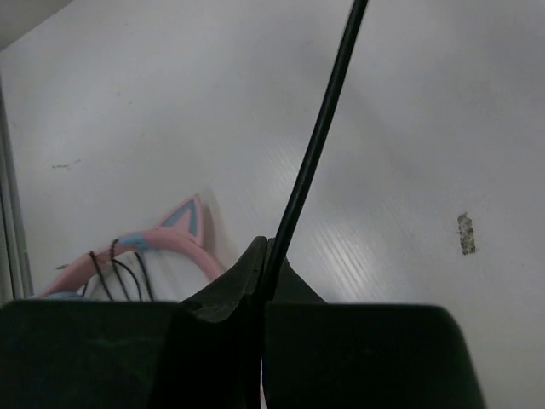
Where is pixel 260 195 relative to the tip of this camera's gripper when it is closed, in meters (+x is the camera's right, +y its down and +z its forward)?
(-0.012, -0.025, 0.156)

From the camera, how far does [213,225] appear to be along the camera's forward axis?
30.9 centimetres

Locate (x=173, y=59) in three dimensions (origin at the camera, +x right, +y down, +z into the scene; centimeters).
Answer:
(-12.5, -16.8, 39.0)

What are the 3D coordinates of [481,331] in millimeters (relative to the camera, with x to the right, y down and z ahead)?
(139, 89, 228)

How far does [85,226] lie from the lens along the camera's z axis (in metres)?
0.35

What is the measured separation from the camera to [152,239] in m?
0.29

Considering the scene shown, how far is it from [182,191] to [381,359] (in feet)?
1.04

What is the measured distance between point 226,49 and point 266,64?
0.185 feet

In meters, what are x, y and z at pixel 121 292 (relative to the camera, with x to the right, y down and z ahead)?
(-0.148, 0.085, 0.310)

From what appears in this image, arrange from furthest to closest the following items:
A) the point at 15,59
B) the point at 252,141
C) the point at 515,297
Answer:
1. the point at 15,59
2. the point at 252,141
3. the point at 515,297

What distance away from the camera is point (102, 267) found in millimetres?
307

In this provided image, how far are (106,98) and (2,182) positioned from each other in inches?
6.56

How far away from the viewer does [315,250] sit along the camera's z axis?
27.7 cm

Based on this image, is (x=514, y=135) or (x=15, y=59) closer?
(x=514, y=135)

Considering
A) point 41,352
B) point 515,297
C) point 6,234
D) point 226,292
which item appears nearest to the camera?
point 41,352

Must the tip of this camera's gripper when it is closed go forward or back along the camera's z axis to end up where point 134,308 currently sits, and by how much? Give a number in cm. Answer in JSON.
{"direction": "back", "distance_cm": 11.6}

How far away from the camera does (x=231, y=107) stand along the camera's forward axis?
1.132 feet

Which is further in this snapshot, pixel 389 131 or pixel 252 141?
pixel 252 141

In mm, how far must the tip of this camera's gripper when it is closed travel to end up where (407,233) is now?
154

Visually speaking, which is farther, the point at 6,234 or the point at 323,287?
the point at 6,234

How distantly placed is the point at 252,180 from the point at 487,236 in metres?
0.20

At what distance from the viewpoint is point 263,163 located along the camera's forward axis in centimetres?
31.5

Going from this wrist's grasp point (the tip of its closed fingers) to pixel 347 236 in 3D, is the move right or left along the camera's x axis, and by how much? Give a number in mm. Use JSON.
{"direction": "right", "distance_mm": 61}

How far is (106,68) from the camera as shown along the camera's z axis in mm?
417

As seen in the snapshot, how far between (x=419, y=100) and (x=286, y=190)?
141 millimetres

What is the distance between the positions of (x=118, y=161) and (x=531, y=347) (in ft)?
1.31

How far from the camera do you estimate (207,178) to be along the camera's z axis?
1.071ft
